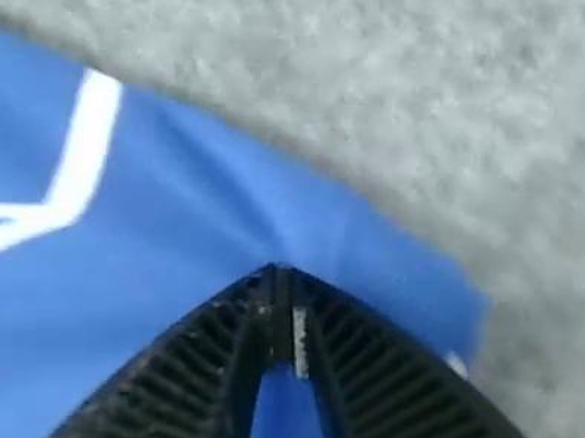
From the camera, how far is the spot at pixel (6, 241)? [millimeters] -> approx. 122mm
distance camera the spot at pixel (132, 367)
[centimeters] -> approx. 10.4cm
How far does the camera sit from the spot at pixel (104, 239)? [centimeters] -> approx. 12.2cm
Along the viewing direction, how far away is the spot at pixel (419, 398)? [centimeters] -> approx. 9.6cm
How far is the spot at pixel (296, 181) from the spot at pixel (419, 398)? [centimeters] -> approx. 4.2cm
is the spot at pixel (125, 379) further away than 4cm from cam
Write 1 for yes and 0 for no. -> 1
